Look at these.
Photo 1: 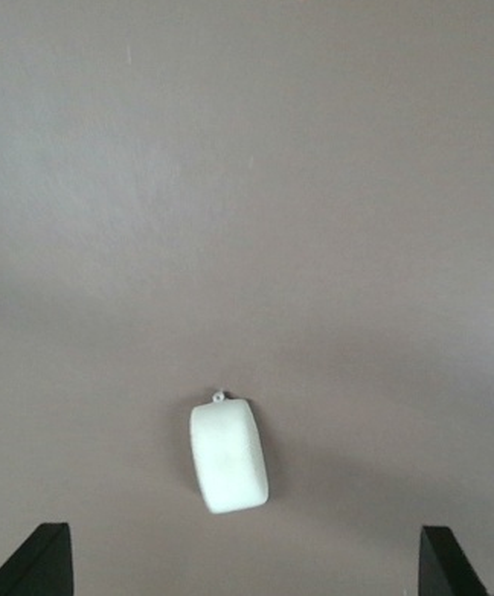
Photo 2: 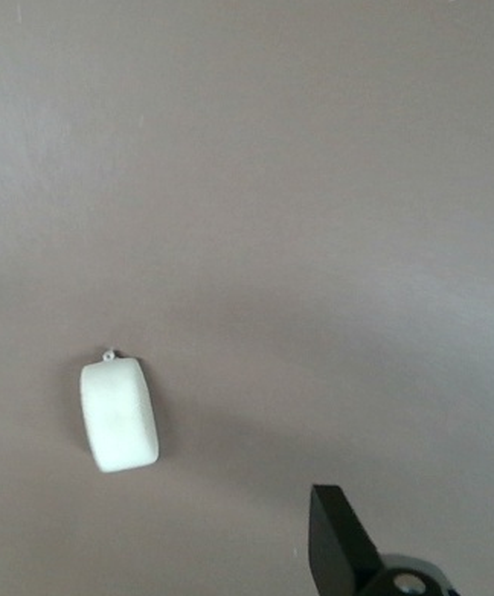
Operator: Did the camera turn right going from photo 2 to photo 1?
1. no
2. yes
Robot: 1
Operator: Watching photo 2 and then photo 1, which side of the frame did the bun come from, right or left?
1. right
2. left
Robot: 2
